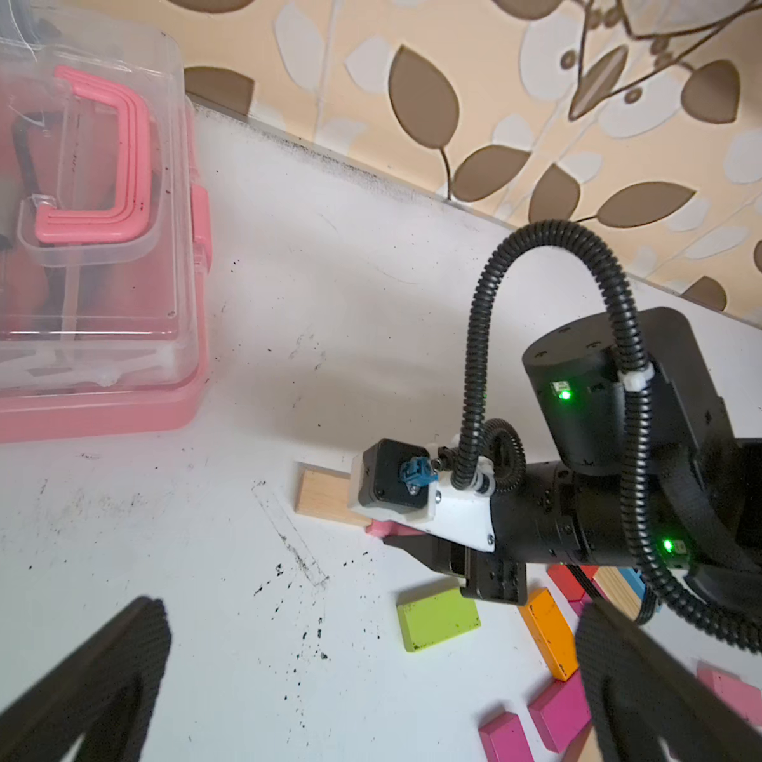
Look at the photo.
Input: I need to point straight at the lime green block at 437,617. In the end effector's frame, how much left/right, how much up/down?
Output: 4.7 cm to the right; 20.5 cm down
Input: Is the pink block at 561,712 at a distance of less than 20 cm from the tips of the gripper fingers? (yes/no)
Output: no
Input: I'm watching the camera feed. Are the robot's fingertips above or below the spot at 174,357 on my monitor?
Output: below
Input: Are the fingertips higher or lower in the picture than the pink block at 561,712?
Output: higher
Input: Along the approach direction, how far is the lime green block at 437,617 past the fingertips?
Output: 14.6 cm
